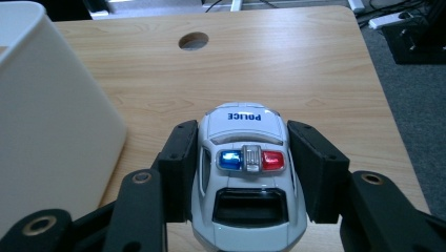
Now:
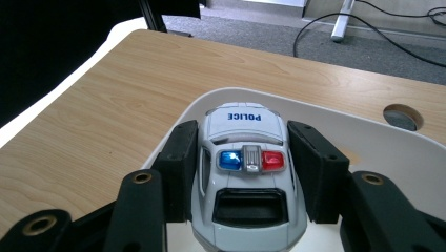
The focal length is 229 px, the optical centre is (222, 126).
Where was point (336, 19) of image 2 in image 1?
[231, 0]
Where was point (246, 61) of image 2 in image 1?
[72, 31]
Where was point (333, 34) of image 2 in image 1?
[232, 10]
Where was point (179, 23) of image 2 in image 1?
hidden
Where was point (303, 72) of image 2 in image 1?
[120, 28]
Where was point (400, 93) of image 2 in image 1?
[196, 24]
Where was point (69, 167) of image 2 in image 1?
out of view
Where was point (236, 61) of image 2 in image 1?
[62, 33]
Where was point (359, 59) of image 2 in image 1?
hidden
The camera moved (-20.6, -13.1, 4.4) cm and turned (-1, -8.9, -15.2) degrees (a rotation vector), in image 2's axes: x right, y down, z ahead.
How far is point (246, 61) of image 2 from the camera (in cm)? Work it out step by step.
In image 1: (72, 31)
Lens distortion: small
Corrected for the turn = (72, 31) rotated by (1, 8.9, 15.2) degrees = (145, 4)
Shift in x = 145 - 246 = -101 px
Pixels from centre = 145 - 222 = -77 px
Depth = (focal length * move right - pixels from centre * move ahead) / shift = (229 * (-20.6) - (-77) * 4.4) / (-101) = (-4717.4 - (-338.8)) / (-101) = -4378.6 / (-101) = 43.4 cm
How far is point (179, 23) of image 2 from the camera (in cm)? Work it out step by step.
In image 1: hidden, so can't triangulate
Estimated depth ≈ 171.0 cm
